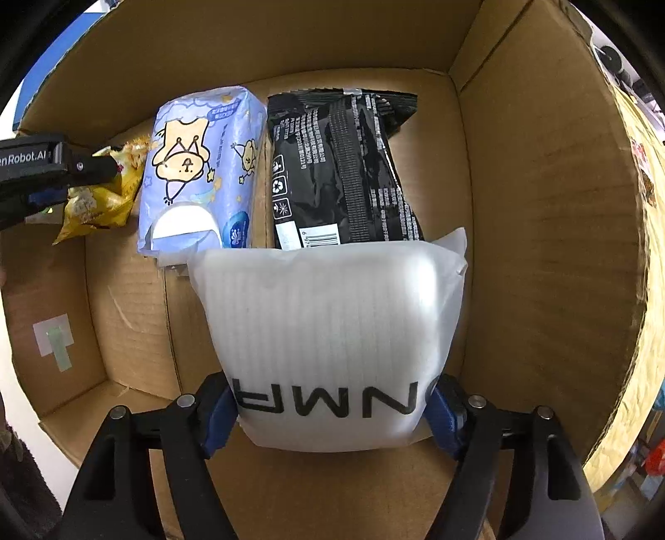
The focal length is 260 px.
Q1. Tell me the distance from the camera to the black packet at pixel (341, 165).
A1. 4.7 inches

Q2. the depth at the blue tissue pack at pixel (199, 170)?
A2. 4.3 inches

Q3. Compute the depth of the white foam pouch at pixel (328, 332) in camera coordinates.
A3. 2.9 inches

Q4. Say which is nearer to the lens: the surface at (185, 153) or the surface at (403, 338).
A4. the surface at (403, 338)

